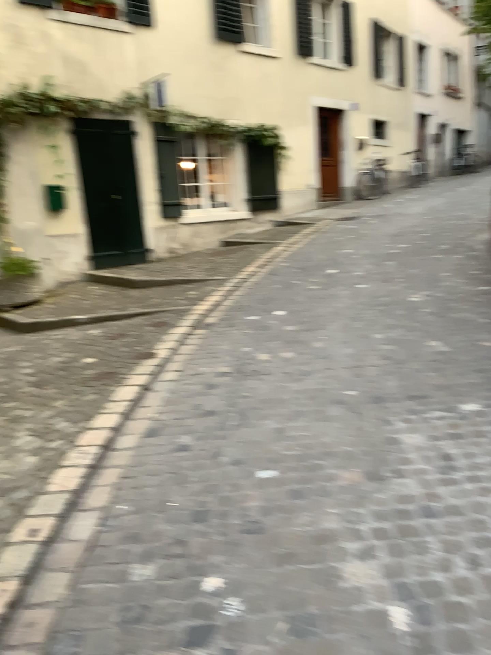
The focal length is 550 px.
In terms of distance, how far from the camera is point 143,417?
335cm

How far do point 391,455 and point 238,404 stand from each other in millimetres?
1100

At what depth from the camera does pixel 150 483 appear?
2.59 metres

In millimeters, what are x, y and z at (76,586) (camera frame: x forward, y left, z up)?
(1957, 606, -928)

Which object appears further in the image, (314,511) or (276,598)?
(314,511)

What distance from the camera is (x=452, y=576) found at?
180cm

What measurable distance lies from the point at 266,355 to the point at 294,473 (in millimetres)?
1739

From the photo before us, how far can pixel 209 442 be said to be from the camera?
116 inches

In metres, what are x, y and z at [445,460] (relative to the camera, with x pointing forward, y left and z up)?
(2.50, -0.90, -0.61)

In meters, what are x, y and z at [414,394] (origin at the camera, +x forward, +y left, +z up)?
(3.24, -0.99, -0.40)

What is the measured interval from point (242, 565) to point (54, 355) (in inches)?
128

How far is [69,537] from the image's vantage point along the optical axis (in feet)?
7.34

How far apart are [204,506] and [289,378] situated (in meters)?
1.50

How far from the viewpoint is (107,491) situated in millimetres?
2553

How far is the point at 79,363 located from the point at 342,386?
86.5 inches

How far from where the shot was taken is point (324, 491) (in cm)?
236

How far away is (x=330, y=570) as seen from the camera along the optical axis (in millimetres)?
1893

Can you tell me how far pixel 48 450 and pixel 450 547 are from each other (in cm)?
210

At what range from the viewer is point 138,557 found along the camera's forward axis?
2.07 metres
